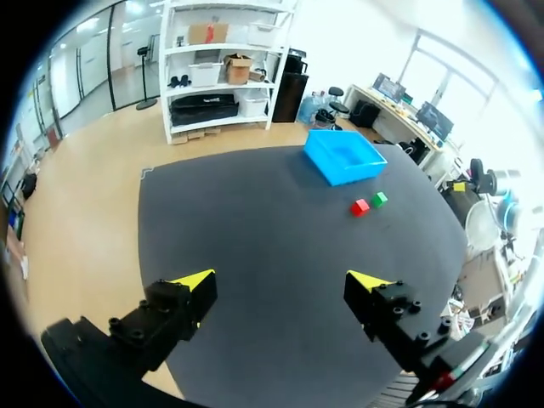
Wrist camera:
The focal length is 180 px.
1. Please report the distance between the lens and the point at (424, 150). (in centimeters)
It's 177.8 cm away.
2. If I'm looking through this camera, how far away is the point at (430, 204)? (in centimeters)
Estimated at 56.0 cm.
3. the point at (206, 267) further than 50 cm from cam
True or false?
false
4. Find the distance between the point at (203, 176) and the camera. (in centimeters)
Looks like 37.2 cm.
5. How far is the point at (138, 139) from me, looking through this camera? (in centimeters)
Its depth is about 143.7 cm.
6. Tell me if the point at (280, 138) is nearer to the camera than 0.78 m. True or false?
false
